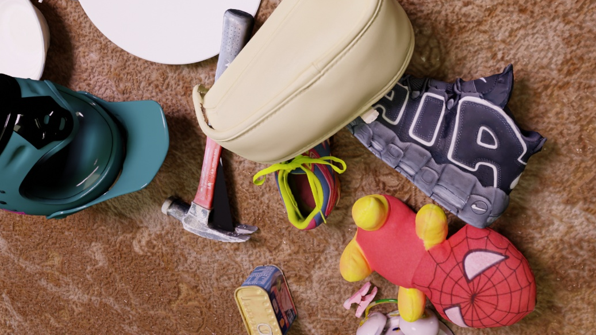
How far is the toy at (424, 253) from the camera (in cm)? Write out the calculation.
Edge pixels: (341, 254), (535, 293)
Physical span: about 22.6 cm
Span in the image = sqrt((535 - 341)^2 + (293 - 254)^2) = 198 px
Focal length: about 530 px
Depth = focal length * physical span / span in the image = 530 * 22.6 / 198 = 60.5 cm
